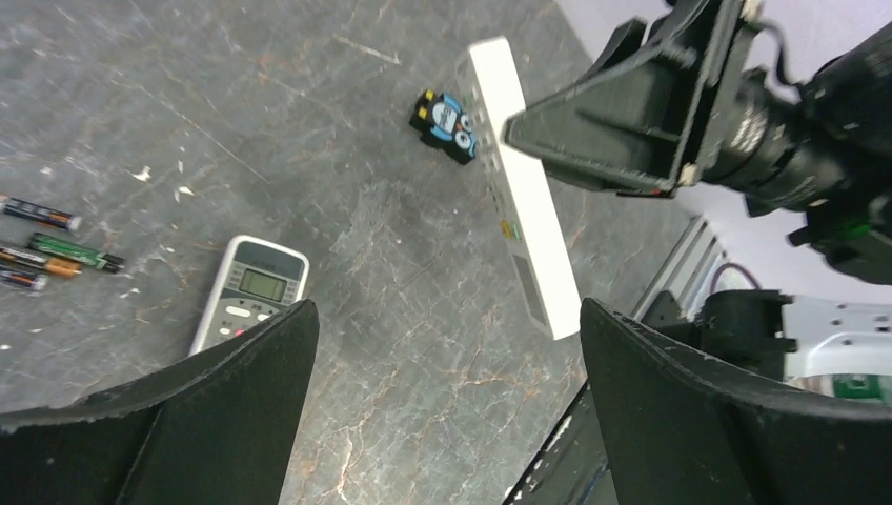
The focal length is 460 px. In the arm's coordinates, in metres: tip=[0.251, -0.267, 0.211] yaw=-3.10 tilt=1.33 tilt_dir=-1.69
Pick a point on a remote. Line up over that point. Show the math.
Remote: at (521, 200)
Where the gripper would land: (287, 380)
Error right in the picture ≈ 0.054 m
Error up in the picture ≈ 0.068 m
Picture right, in the arm's axes = (cos(yaw), sin(yaw)) = (cos(-3.10), sin(-3.10)) = (-0.999, -0.042)
Picture up, in the arm's axes = (-sin(yaw), cos(yaw)) = (0.042, -0.999)
Move = error right × picture right + error up × picture up = 0.054 × (-0.999, -0.042) + 0.068 × (0.042, -0.999) = (-0.051, -0.070) m
Goal = tip + move = (0.251, -0.267) + (-0.051, -0.070) = (0.200, -0.337) m
Length of the move = √((-0.051)² + (-0.070)²) = 0.087 m
Already lined up (within 0.02 m)? 0.087 ≥ 0.02, so no
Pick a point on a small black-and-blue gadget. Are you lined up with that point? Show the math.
Small black-and-blue gadget: at (447, 118)
Where the gripper would land: (287, 380)
Error right in the picture ≈ 0.109 m
Error up in the picture ≈ 0.248 m
Picture right, in the arm's axes = (cos(yaw), sin(yaw)) = (cos(-3.10), sin(-3.10)) = (-0.999, -0.042)
Picture up, in the arm's axes = (-sin(yaw), cos(yaw)) = (0.042, -0.999)
Move = error right × picture right + error up × picture up = 0.109 × (-0.999, -0.042) + 0.248 × (0.042, -0.999) = (-0.098, -0.252) m
Goal = tip + move = (0.251, -0.267) + (-0.098, -0.252) = (0.153, -0.519) m
Length of the move = √((-0.098)² + (-0.252)²) = 0.270 m
Lined up (within 0.02 m)? 0.270 ≥ 0.02, so no
